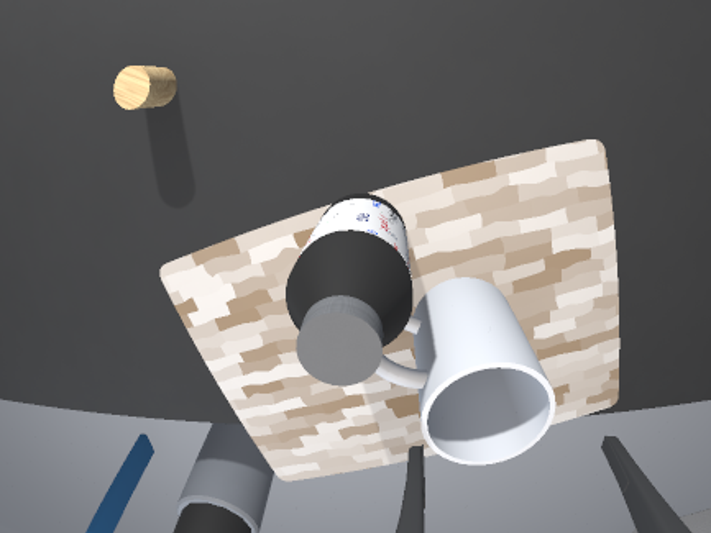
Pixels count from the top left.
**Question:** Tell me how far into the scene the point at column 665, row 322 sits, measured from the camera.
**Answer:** Around 26.9 cm

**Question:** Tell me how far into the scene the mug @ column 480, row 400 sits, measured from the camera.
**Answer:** Around 24.8 cm

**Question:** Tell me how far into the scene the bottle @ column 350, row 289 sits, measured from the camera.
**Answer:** Around 15.6 cm

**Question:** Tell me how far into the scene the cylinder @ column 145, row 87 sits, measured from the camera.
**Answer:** Around 20.7 cm

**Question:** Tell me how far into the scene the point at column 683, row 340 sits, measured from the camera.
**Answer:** Around 27.3 cm

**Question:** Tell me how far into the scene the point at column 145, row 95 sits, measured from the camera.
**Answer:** Around 20.9 cm

